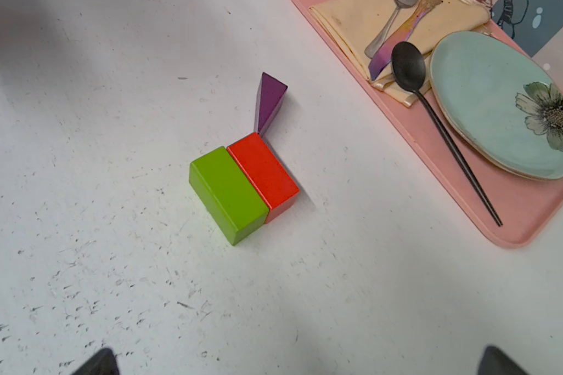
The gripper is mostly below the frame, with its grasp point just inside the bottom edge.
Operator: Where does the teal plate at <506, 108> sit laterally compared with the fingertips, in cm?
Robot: My estimate is 24.0cm right.
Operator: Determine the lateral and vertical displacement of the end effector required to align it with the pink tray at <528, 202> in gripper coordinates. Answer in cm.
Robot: Move the gripper 23.2cm right and 12.2cm down.
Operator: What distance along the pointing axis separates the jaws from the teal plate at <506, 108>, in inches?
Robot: 14.0in.
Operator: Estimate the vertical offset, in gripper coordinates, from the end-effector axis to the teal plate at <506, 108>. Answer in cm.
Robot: It's 6.1cm down.
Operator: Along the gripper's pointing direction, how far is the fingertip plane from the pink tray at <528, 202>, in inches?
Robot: It's 10.3in.
